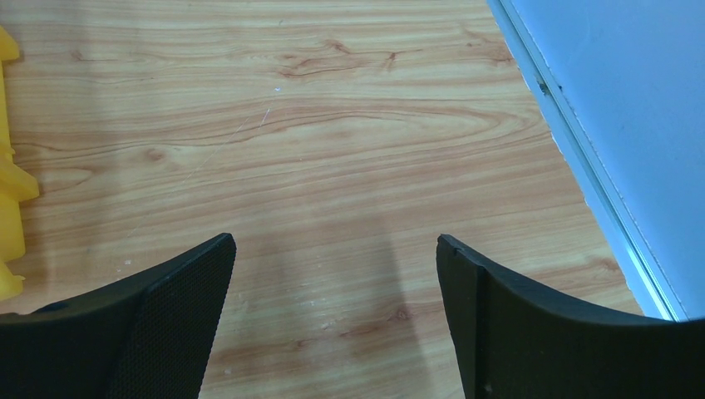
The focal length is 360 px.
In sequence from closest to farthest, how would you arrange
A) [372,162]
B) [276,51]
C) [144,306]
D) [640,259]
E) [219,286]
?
[144,306]
[219,286]
[372,162]
[276,51]
[640,259]

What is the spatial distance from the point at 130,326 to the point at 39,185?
15.0 centimetres

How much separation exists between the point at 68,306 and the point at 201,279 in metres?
0.042

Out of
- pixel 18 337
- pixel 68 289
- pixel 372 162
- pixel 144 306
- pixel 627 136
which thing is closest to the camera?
pixel 18 337

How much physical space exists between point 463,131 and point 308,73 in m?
0.111

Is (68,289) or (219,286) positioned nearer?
(219,286)

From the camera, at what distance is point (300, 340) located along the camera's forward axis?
0.173 meters

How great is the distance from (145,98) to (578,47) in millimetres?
352

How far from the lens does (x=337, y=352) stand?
0.173 meters

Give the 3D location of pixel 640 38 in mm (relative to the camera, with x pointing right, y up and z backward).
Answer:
(221, 120, -269)

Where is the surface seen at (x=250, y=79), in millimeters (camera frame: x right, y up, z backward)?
(-63, 75, -227)

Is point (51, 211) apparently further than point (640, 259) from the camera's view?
No

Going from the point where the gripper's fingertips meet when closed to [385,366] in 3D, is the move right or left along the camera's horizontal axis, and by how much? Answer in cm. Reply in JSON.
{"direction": "right", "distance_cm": 2.4}

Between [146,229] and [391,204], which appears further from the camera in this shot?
[391,204]

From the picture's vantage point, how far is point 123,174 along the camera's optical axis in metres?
0.189

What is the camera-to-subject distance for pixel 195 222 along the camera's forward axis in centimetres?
18.6

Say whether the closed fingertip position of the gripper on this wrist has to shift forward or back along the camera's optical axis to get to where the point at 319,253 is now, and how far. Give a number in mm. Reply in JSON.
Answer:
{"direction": "forward", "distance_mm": 42}

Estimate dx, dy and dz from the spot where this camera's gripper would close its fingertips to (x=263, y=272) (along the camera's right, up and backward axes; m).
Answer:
(-0.037, -0.019, -0.033)

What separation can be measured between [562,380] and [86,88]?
0.254 meters

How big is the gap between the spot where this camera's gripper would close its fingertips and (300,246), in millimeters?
47

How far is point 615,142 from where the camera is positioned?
0.302 meters

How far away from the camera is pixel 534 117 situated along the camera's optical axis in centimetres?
25.9

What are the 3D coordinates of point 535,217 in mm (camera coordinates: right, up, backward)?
(118, -13, -225)

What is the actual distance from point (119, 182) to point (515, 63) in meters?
0.283

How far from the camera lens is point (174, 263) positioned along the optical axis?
10.7 cm

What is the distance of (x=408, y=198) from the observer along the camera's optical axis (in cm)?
21.4

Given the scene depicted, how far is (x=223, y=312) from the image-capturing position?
0.562ft
